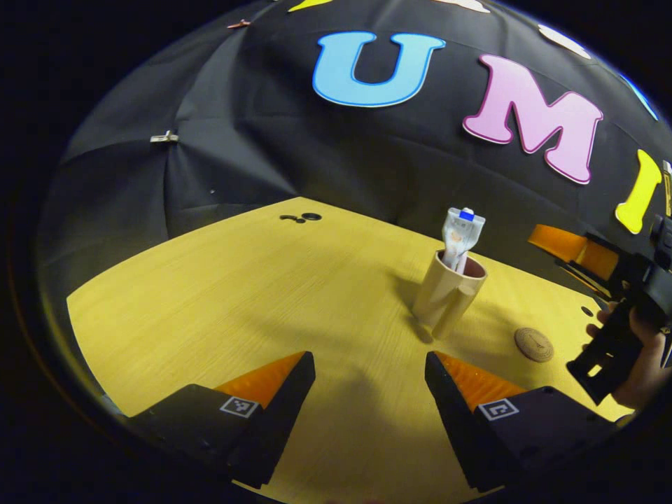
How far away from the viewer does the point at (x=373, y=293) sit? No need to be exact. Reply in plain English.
13 in.
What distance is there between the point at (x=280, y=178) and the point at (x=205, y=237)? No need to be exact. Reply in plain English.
They're about 14 in apart.
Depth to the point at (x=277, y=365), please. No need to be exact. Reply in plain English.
I'd estimate 5 in.
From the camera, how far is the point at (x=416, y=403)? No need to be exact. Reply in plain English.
It's about 6 in away.
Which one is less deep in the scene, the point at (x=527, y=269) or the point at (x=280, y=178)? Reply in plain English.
The point at (x=527, y=269) is in front.
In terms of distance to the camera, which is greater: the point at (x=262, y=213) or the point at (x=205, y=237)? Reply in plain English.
I think the point at (x=262, y=213).
